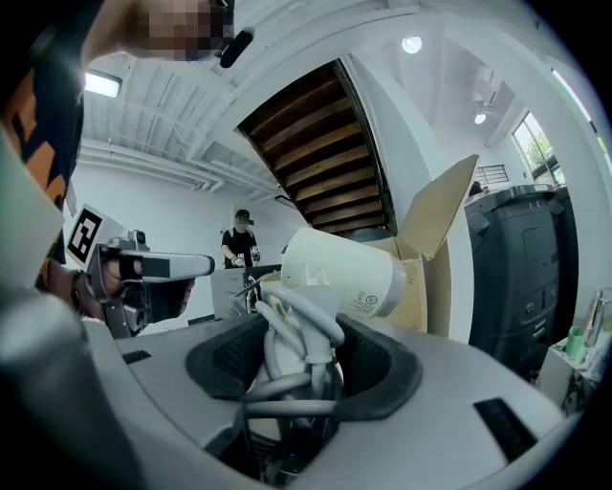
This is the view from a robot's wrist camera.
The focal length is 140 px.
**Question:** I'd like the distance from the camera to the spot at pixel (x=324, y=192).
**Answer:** I'd estimate 212.7 cm.

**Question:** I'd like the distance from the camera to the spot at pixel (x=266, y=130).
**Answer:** I'd estimate 146.2 cm.

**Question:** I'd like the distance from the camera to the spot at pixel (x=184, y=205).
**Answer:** I'd estimate 195.3 cm.

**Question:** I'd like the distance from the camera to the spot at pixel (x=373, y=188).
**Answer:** I'd estimate 187.0 cm.

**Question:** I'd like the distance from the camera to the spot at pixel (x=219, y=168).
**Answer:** I'd estimate 191.8 cm.

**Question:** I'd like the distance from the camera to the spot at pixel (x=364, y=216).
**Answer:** I'd estimate 236.5 cm.

